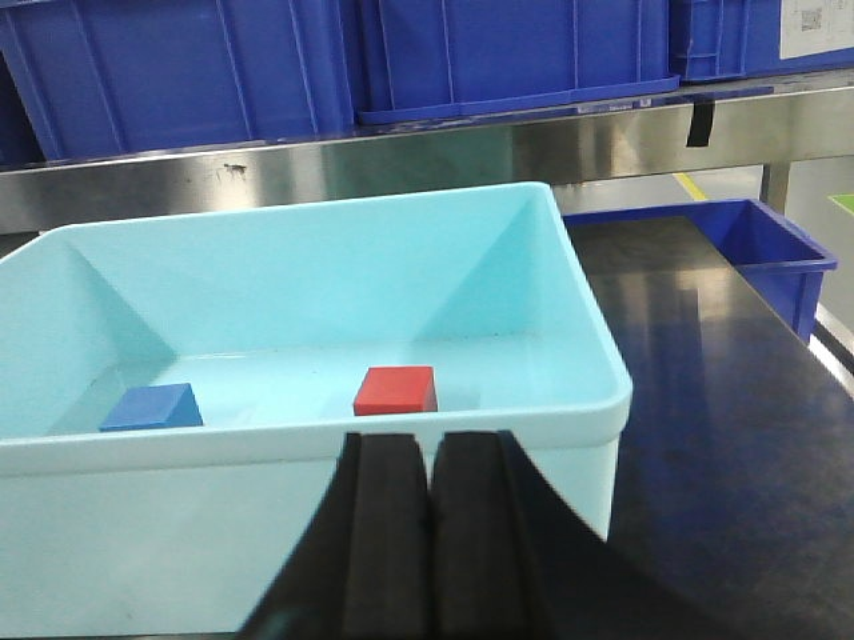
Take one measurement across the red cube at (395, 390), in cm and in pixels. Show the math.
Physical span ~ 3.8 cm
Endpoints: (358, 392), (434, 388)
Span in pixels = sqrt((434 - 358)**2 + (392 - 388)**2) = 76 px
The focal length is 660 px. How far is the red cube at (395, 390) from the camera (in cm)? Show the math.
Distance from the camera = focal length * physical span / span in pixels = 660 * 3.8 / 76 = 33.0 cm
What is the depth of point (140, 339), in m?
0.453
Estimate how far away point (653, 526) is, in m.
0.279
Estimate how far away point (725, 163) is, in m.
0.577
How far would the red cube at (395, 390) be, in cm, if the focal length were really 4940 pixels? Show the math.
Distance from the camera = focal length * physical span / span in pixels = 4940 * 3.8 / 76 = 247.0 cm
